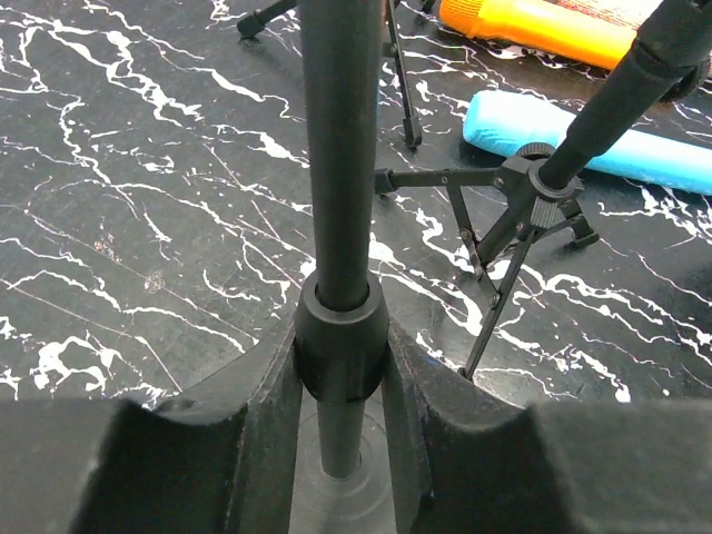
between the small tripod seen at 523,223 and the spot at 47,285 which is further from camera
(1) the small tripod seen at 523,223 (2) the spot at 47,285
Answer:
2
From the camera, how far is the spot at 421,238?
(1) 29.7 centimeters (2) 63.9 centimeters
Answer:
1
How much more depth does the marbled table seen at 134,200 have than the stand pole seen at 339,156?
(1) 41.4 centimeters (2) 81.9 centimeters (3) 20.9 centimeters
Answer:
3
